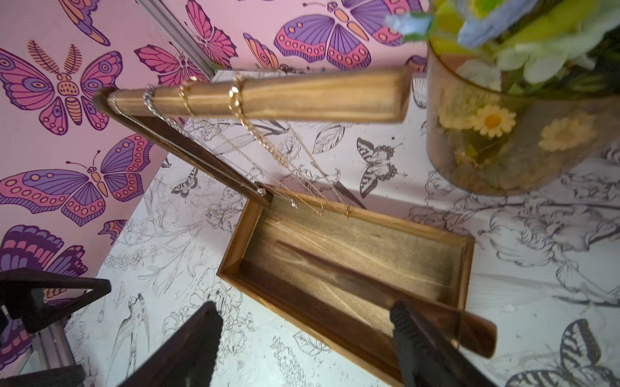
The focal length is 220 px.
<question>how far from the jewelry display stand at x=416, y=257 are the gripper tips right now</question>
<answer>8.5 inches.</answer>
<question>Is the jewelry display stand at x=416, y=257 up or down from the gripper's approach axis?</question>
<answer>Down.</answer>
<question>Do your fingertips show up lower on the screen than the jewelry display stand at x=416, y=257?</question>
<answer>Yes.</answer>
